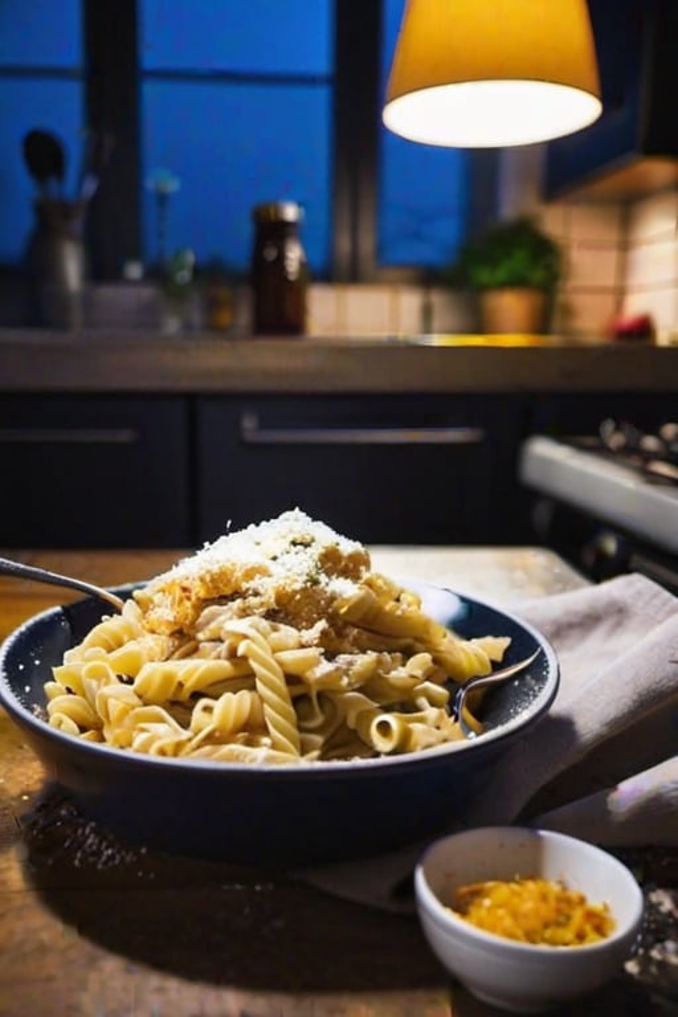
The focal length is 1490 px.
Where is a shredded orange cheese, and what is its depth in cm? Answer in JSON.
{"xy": [534, 911], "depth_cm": 64.8}
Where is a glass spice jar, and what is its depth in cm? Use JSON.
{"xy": [278, 270], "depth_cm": 168.5}
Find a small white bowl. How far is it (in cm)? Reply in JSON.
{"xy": [507, 956], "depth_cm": 62.8}
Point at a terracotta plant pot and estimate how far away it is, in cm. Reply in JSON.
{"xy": [514, 310], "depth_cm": 182.1}
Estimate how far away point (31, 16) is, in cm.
183.6
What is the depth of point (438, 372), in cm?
152.8
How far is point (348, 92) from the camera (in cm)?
187.1
